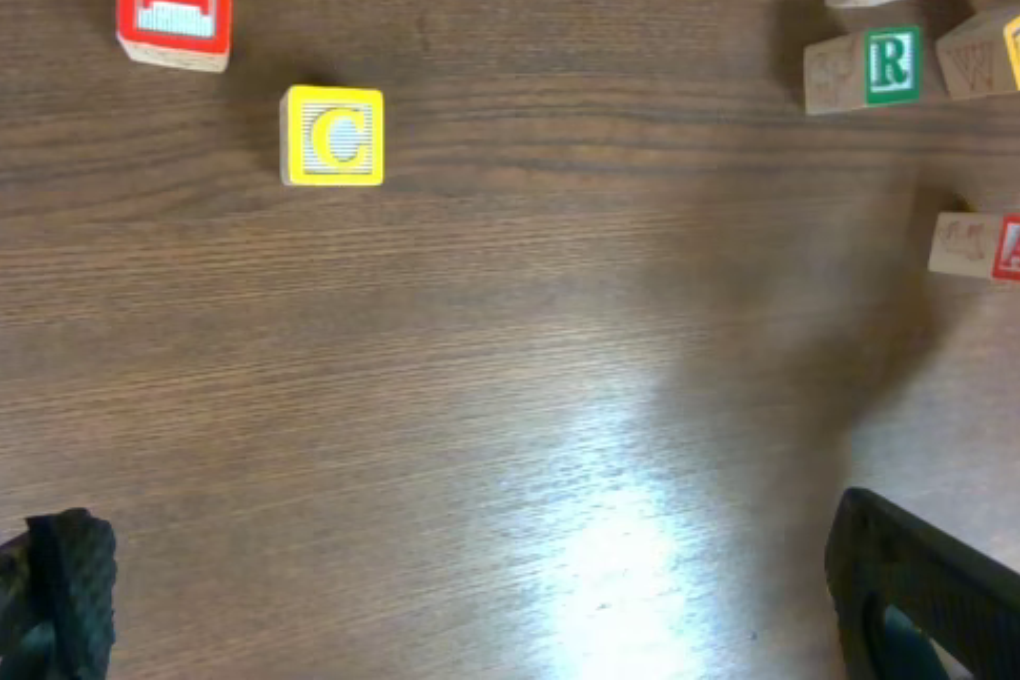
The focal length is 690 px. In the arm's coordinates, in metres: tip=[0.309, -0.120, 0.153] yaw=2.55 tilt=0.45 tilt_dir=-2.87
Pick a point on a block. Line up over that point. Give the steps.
Block: pixel (329, 114)
Spot straight below the gripper: (310, 341)
Gap right in the picture ≈ 0.002 m
Gap up in the picture ≈ 0.077 m
Picture right, in the arm's axes = (cos(yaw), sin(yaw)) = (cos(2.55), sin(2.55)) = (-0.830, 0.558)
Picture up, in the arm's axes = (-sin(yaw), cos(yaw)) = (-0.558, -0.830)
Move = gap right · picture right + gap up · picture up = 0.002 · (-0.830, 0.558) + 0.077 · (-0.558, -0.830) = (-0.045, -0.063) m
Target = tip + move = (0.309, -0.120) + (-0.045, -0.063) = (0.264, -0.183) m
Distance to move = √((-0.045)² + (-0.063)²) = 0.077 m
Lined up before the move (within 0.02 m)? 0.077 ≥ 0.02, so no
